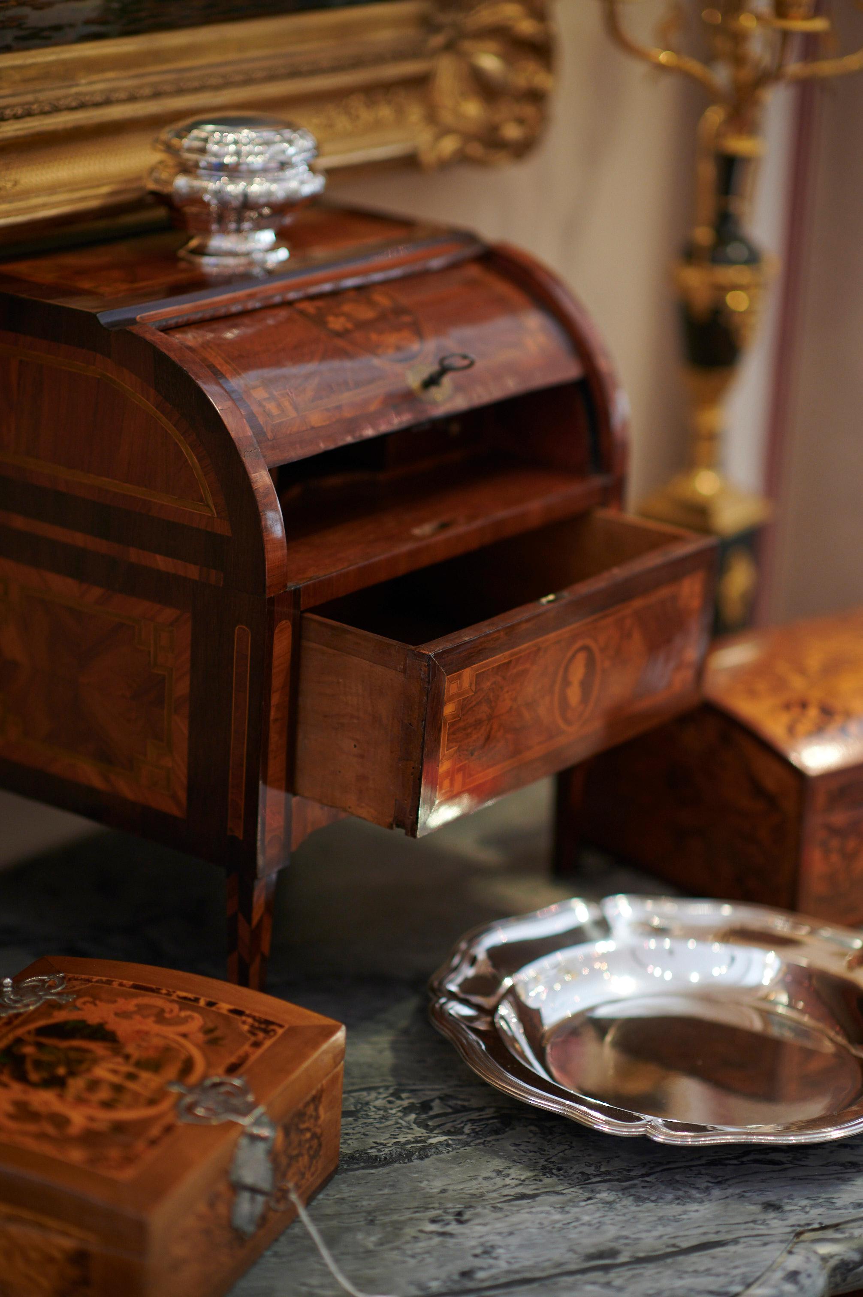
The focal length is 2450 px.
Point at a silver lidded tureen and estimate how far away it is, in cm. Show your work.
Location: (235, 187)
Opposite edges: (234, 272), (238, 113)
Size in pixels = √((238 − 234)² + (272 − 113)²) = 159 px
Physical size ≈ 10.6 cm
Depth = focal length × physical size ÷ size in pixels = 2450 × 10.6 ÷ 159 = 163.3 cm
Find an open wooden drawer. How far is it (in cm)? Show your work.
Location: (500, 665)
Opposite edges: (297, 755), (710, 572)
Size in pixels = √((710 − 297)² + (755 − 572)²) = 452 px
Physical size ≈ 29.9 cm
Depth = focal length × physical size ÷ size in pixels = 2450 × 29.9 ÷ 452 = 162.1 cm
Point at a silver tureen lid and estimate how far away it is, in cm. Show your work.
Location: (239, 143)
Opposite edges: (156, 140), (317, 146)
Size in pixels = √((317 − 156)² + (146 − 140)²) = 161 px
Physical size ≈ 10.7 cm
Depth = focal length × physical size ÷ size in pixels = 2450 × 10.7 ÷ 161 = 162.8 cm
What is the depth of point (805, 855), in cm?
181.6
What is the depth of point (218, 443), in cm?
150.8
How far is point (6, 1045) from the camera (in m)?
1.444
